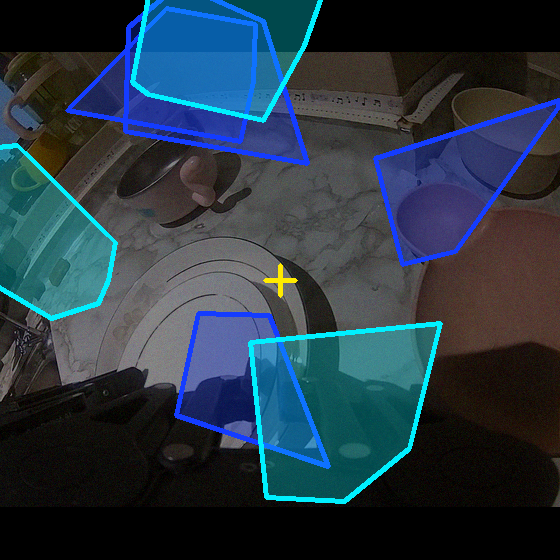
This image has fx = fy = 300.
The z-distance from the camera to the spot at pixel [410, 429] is 2.4 in.
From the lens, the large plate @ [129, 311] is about 10.1 in away.
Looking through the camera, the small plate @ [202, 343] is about 7.8 in away.
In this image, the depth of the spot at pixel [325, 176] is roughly 11.5 in.
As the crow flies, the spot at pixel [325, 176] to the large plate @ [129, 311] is 9.2 in.
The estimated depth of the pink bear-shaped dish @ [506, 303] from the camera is 6.3 in.
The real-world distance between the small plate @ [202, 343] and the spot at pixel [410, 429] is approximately 6.3 in.
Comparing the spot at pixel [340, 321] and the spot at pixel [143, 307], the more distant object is the spot at pixel [143, 307].
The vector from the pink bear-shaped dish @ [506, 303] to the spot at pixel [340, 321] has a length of 4.8 in.
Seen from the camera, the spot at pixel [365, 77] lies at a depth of 8.1 in.
